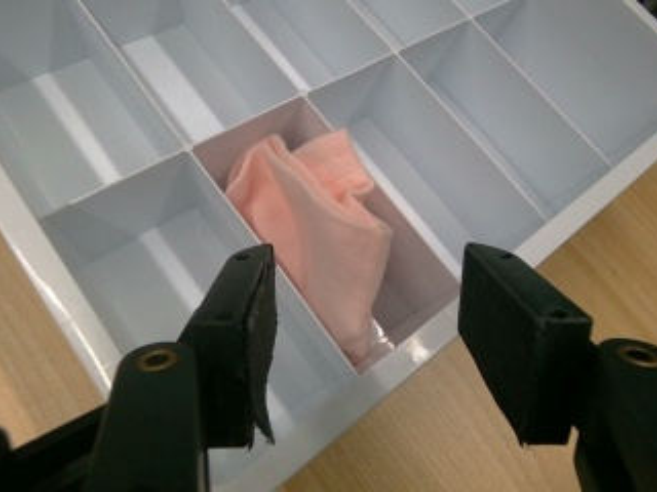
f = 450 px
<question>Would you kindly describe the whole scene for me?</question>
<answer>A white tray divided into rectangular compartments rests on a light wood-grain surface. One compartment holds a folded pink fabric item that looks like a sock, while the other compartments in view look empty. Two black gripper fingers reach in from the lower part of the photo, on either side of the fabric.</answer>
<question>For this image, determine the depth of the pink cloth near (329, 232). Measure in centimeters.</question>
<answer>Looking through the camera, the pink cloth near (329, 232) is about 15.9 cm away.</answer>
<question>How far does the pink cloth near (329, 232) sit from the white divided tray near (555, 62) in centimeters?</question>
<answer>The real-world distance between the white divided tray near (555, 62) and the pink cloth near (329, 232) is approximately 21.6 cm.</answer>
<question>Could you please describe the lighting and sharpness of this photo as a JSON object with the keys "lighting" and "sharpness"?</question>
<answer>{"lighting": "indoor, somewhat dim, with bright reflections on glossy surfaces", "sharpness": "slightly soft"}</answer>
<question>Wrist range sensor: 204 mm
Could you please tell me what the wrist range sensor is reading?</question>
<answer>It reads 204 mm.</answer>
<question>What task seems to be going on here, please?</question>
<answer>The gripper seems to be placing a folded fabric item into a compartment of a divided tray, or picking it up from there.</answer>
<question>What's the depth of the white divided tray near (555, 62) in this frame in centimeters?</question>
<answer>Measured from the camera, the white divided tray near (555, 62) is 27.8 cm away.</answer>
